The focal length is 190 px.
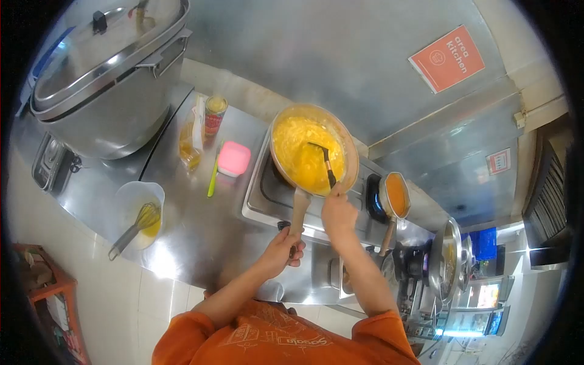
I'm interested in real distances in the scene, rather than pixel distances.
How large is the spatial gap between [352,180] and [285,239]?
1.036 ft

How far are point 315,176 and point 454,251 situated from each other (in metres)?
1.203

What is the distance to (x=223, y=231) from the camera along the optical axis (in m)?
0.617

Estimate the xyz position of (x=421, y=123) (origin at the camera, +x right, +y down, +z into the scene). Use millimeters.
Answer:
(630, -312, 713)

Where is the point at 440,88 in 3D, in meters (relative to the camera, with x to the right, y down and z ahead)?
(0.581, -0.390, 0.479)

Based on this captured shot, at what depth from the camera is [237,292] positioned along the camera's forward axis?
1.079 feet

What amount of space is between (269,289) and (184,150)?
542mm

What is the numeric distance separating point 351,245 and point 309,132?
1.267 feet

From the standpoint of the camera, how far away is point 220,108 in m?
0.503

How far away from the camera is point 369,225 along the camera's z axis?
706mm

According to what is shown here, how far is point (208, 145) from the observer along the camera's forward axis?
663 mm

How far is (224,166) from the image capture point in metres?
0.579

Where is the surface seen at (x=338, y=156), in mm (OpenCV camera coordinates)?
(157, -105, 618)

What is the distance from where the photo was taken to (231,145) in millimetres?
583

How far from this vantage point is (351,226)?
364 millimetres

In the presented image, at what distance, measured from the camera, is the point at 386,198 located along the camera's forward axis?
2.169 feet

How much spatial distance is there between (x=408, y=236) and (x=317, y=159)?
3.069 feet
